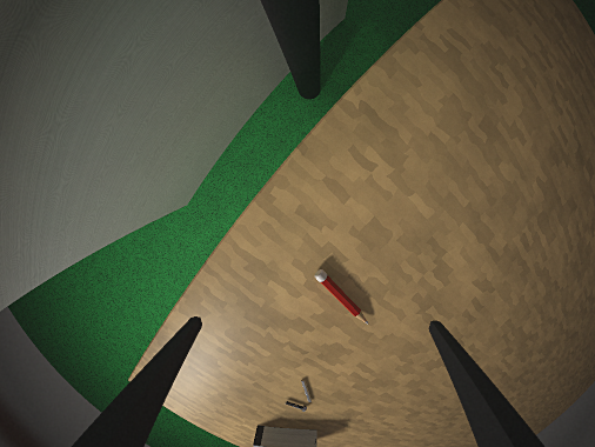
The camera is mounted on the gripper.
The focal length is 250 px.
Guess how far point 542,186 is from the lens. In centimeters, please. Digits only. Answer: 19.5
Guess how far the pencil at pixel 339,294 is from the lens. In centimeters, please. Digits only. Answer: 24.2
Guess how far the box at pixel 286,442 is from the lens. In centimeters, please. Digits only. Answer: 31.9
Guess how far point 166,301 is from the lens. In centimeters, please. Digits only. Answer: 128.0
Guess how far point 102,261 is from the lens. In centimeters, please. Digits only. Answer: 126.5
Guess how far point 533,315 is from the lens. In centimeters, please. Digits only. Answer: 24.6
